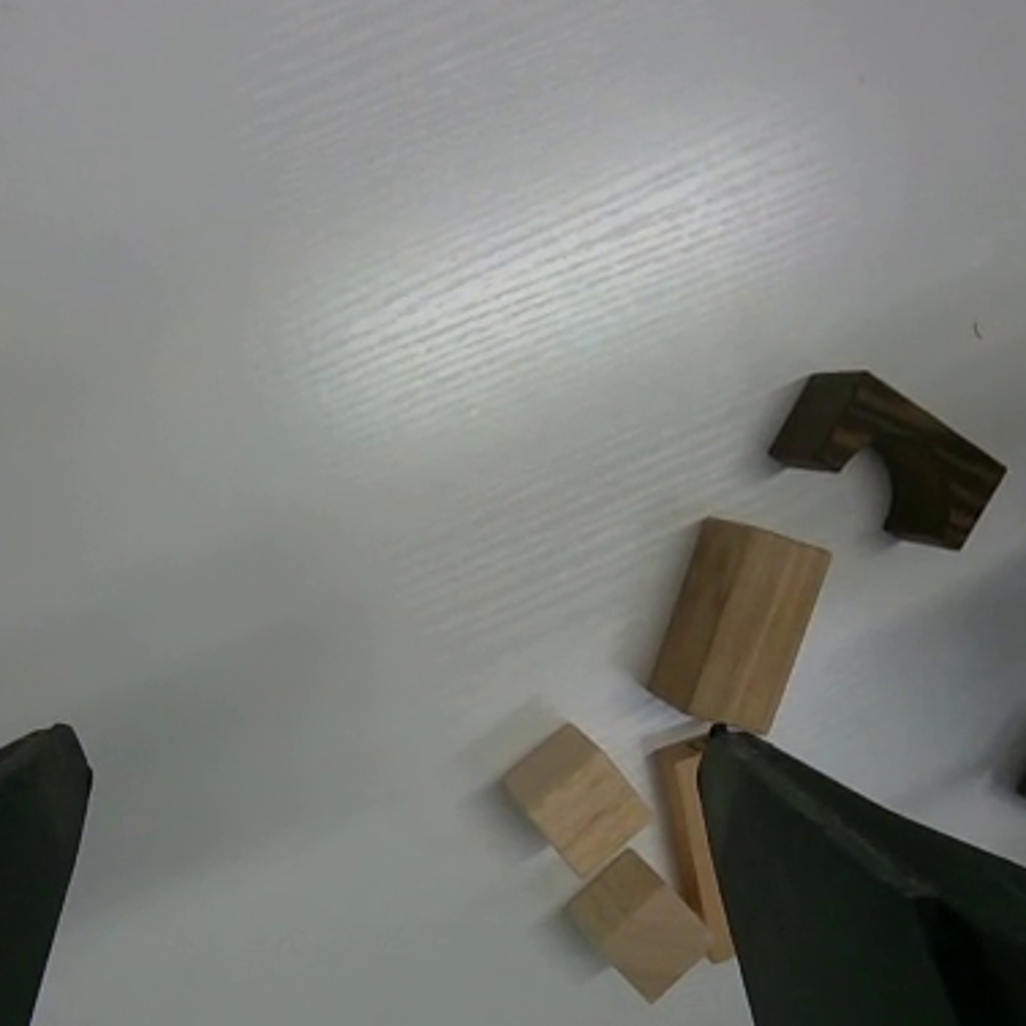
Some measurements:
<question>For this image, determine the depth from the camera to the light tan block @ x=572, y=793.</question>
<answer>It's about 31.5 centimeters away.</answer>
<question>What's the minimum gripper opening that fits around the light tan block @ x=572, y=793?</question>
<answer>Close to 3.9 centimeters.</answer>
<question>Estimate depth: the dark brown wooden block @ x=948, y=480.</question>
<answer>Close to 32.1 centimeters.</answer>
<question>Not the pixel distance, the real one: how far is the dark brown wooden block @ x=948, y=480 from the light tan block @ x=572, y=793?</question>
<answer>Roughly 14.8 centimeters in a straight line.</answer>
